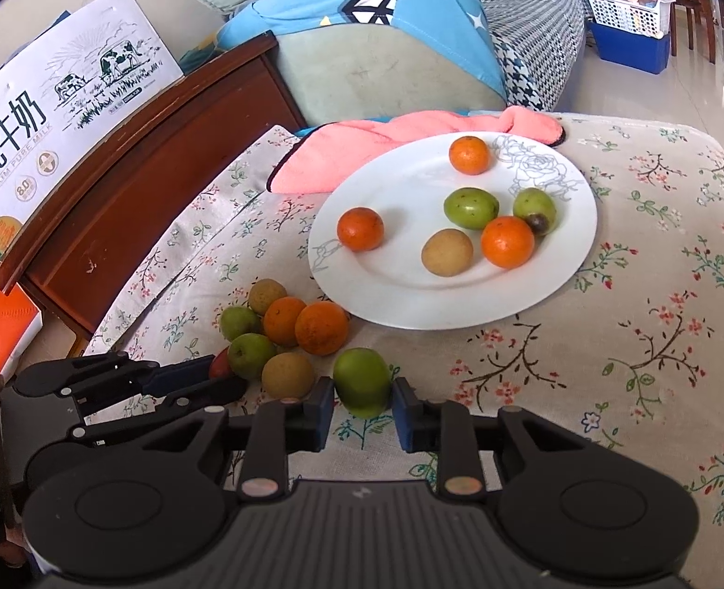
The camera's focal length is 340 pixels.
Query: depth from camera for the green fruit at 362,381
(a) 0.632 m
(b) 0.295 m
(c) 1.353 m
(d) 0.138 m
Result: (d)
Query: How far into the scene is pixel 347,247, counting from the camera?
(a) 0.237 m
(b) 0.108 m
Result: (a)
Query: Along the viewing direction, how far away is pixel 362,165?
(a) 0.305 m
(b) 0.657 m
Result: (a)
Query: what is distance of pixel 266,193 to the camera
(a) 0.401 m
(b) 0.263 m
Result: (a)
